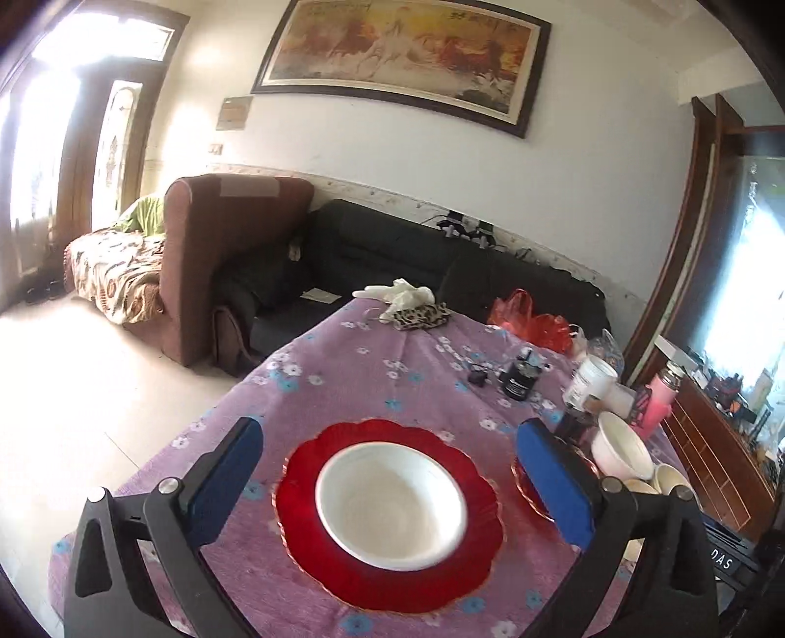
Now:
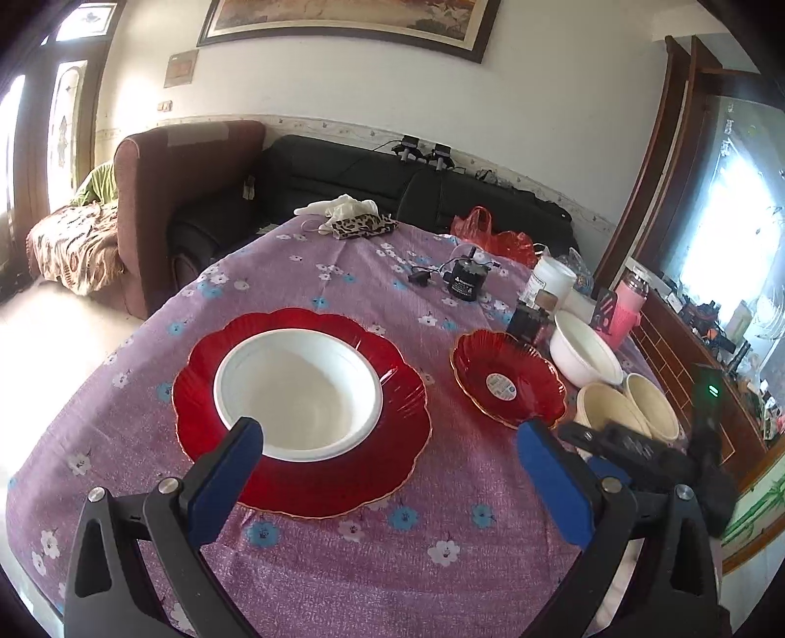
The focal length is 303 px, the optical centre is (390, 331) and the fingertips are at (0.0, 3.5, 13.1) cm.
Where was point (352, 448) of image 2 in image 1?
[441, 560]
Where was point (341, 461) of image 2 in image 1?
[430, 571]
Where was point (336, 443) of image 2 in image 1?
[426, 554]
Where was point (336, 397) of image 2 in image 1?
[423, 510]
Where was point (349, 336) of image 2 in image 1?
[434, 452]
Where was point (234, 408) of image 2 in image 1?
[333, 514]
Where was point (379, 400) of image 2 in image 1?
[465, 517]
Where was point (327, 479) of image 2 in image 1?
[417, 585]
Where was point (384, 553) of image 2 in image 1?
[456, 632]
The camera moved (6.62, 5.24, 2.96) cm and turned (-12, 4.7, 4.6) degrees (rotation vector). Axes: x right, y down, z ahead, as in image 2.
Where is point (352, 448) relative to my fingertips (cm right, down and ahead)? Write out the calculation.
Match in image 1: (441, 560)
Lens distortion: too large to triangulate
Depth: about 19.4 cm
Right of the camera: about -2.6 cm
Down from the camera: about 7.9 cm
From the fingertips = (right, down, depth) - fingertips = (-2.6, 7.9, 19.4) - (0.0, 3.5, 13.1) = (-2.6, 4.4, 6.3) cm
Would closing now pinch that exact spot? no
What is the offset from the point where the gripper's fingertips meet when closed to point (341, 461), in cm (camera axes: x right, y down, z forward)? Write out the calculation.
Match in image 1: (430, 571)
Lens distortion: too large to triangulate
Depth: about 18.9 cm
Right of the camera: about -3.3 cm
Down from the camera: about 8.8 cm
From the fingertips = (right, down, depth) - fingertips = (-3.3, 8.8, 18.9) - (0.0, 3.5, 13.1) = (-3.3, 5.3, 5.8) cm
Would closing now pinch that exact spot? no
